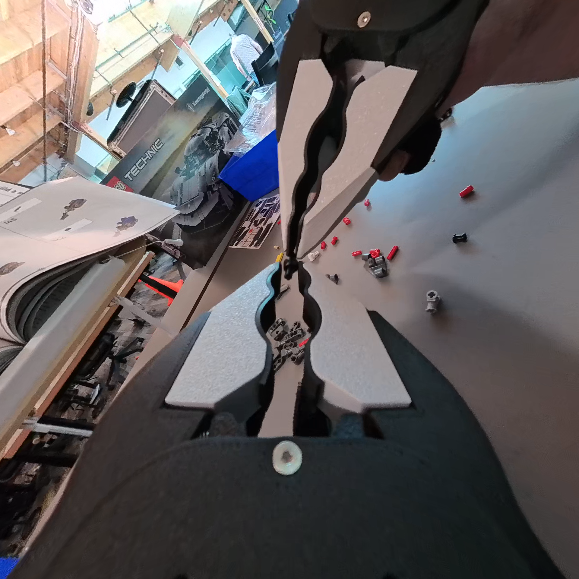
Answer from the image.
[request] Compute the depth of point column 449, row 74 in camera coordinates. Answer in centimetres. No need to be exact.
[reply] 10 centimetres
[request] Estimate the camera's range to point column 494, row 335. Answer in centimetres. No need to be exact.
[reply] 15 centimetres
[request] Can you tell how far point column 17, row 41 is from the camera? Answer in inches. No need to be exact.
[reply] 133 inches
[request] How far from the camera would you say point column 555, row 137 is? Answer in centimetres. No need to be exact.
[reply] 19 centimetres
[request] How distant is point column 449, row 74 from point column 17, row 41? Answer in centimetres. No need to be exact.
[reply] 607 centimetres
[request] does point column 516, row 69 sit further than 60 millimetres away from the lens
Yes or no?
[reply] yes
